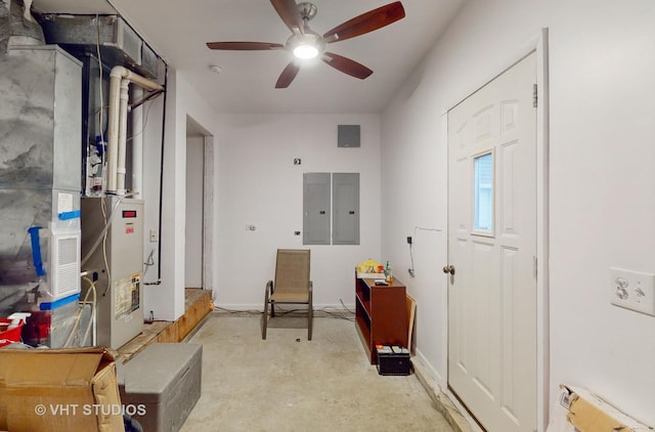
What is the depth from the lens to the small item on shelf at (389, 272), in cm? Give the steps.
Edges: (386, 261), (391, 283)
True span across the view ~ 26.0 cm
Apparent span = sqrt((391 - 386)**2 + (283 - 261)**2) = 23 px
Focal length ~ 280 px
Distance = focal length * true span / apparent span = 280 * 26.0 / 23 = 316.5 cm
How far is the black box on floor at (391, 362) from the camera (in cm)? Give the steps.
Edges: (376, 360), (410, 360)
True span across the view ~ 30.2 cm
Apparent span = 410 - 376 = 34 px
Distance = focal length * true span / apparent span = 280 * 30.2 / 34 = 248.7 cm
